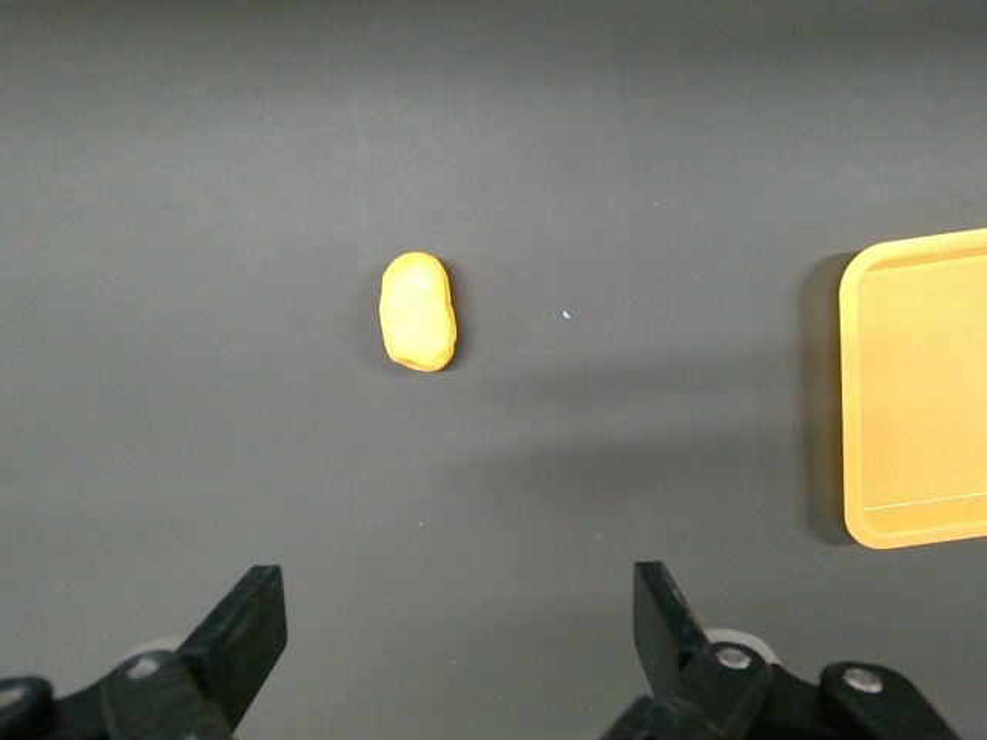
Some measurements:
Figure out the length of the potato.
3.6 inches.

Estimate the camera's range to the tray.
19.2 inches.

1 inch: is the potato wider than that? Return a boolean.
True

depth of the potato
17.9 inches.

